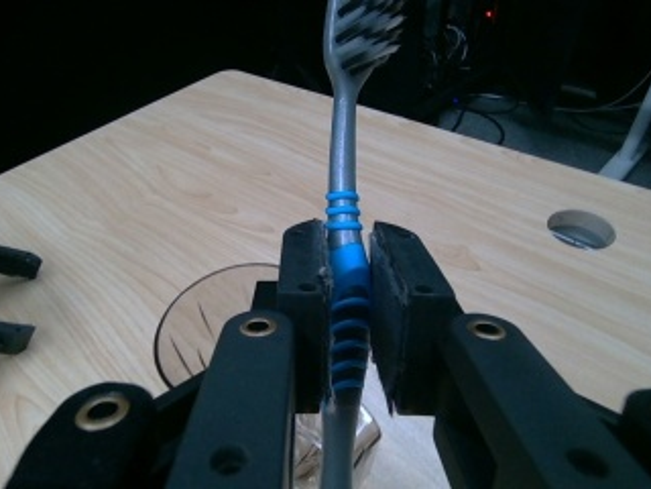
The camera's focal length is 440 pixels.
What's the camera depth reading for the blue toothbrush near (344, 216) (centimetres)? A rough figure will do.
10
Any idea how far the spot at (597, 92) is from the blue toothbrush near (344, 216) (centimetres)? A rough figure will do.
218
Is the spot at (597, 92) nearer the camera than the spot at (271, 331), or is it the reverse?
spot at (271, 331)
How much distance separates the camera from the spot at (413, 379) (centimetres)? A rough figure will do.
8
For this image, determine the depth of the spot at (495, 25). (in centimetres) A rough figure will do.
181
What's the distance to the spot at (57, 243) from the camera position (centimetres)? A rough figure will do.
40
